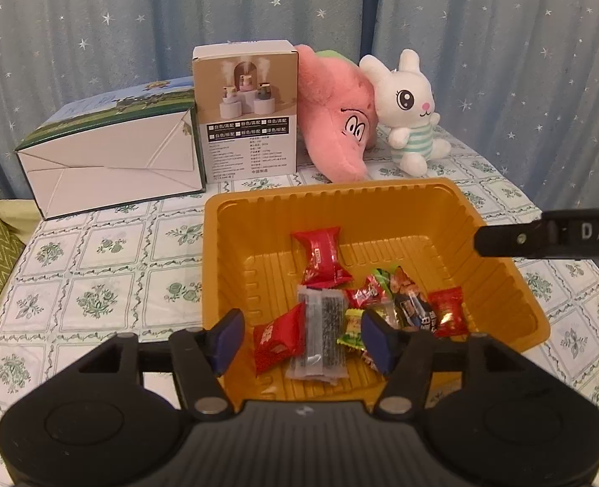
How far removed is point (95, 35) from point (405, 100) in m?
0.680

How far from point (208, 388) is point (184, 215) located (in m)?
0.343

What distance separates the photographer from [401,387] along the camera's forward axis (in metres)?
0.067

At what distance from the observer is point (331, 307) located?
0.861 ft

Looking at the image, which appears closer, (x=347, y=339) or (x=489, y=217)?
(x=347, y=339)

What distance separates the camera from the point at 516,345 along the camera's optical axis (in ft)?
0.616

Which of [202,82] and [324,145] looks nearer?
[202,82]

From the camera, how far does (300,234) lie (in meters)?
0.306

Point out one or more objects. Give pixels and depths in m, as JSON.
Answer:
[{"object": "pink plush", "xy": [338, 114], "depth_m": 0.413}, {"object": "white bunny", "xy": [409, 112], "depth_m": 0.396}, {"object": "patterned cloth", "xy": [102, 276], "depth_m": 0.299}, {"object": "dark wrapper", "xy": [414, 309], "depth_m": 0.258}, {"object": "yellow-green candy", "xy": [351, 331], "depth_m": 0.240}, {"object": "white carton", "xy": [115, 164], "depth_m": 0.349}]

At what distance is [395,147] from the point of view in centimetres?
42.7

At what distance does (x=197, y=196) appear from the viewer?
1.338ft

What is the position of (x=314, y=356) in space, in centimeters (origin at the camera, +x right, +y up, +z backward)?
(1.1, -8.6, -22.8)

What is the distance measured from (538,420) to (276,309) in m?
0.249

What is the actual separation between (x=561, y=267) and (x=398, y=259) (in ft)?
0.837

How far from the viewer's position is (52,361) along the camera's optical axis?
0.219 m

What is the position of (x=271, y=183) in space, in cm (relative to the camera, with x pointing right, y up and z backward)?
(-3.9, 8.3, -43.1)

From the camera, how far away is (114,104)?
36.3cm

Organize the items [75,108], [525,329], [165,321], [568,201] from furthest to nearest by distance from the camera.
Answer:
[568,201] → [75,108] → [165,321] → [525,329]
